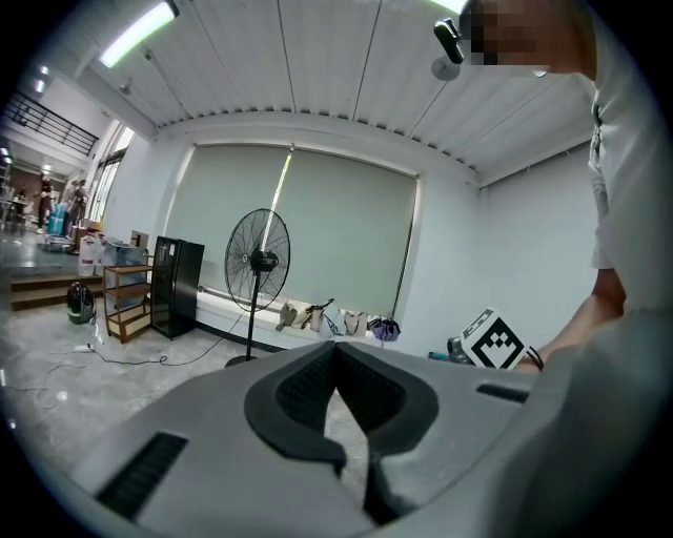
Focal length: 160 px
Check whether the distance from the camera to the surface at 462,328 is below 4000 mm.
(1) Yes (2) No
1
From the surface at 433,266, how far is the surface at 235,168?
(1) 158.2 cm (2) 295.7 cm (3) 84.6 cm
2
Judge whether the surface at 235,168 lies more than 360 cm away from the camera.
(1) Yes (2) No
2
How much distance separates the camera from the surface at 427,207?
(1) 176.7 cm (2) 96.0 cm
1
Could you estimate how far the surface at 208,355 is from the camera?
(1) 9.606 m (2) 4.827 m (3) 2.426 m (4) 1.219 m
4
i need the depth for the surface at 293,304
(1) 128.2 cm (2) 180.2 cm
2
